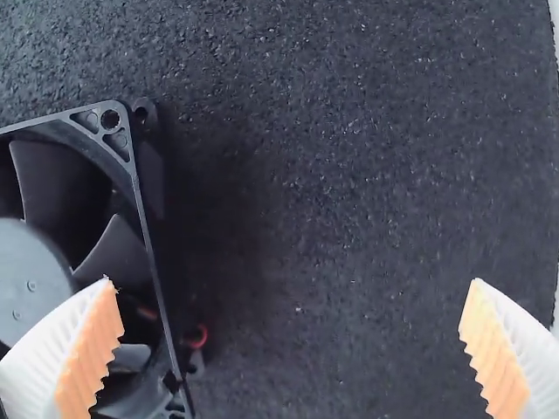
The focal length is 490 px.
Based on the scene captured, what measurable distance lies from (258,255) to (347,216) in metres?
0.029

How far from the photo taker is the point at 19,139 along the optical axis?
0.348 feet

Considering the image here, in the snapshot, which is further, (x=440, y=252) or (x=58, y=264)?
(x=440, y=252)

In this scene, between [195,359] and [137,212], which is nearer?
[137,212]

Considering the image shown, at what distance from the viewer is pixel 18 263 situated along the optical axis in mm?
112

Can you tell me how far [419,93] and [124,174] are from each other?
86 mm

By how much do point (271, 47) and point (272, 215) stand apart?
0.049m

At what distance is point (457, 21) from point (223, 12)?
71 mm

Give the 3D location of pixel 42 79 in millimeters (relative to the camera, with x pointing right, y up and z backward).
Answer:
(-79, 45, -130)

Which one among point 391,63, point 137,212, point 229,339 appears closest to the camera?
point 137,212

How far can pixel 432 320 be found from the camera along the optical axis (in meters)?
0.152

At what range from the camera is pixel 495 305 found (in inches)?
4.42

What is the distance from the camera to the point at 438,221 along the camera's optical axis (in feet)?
0.470

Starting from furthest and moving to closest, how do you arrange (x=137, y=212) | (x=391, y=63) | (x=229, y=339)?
(x=229, y=339) → (x=391, y=63) → (x=137, y=212)

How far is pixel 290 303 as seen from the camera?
0.149m

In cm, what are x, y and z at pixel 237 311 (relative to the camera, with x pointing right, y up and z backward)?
(-1.5, -2.9, -15.0)

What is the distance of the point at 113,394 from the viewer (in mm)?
128

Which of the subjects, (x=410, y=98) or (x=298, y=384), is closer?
(x=410, y=98)

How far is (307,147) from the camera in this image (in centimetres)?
13.7

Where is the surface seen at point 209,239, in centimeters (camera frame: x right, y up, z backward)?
(-2.3, -0.6, -14.4)

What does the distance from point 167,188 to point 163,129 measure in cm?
1.7

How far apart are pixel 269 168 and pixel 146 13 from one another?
2.42 inches

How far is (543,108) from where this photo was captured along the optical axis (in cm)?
13.4
